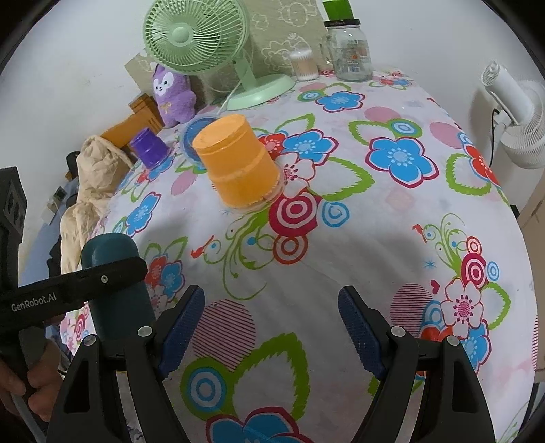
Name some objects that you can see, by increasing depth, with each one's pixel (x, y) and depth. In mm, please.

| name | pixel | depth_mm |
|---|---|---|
| orange plastic cup | [245, 176] | 177 |
| blue round lid | [193, 127] | 247 |
| purple plastic cup | [152, 151] | 354 |
| cotton swab container | [304, 65] | 356 |
| purple plush toy | [175, 99] | 438 |
| wooden chair | [146, 113] | 520 |

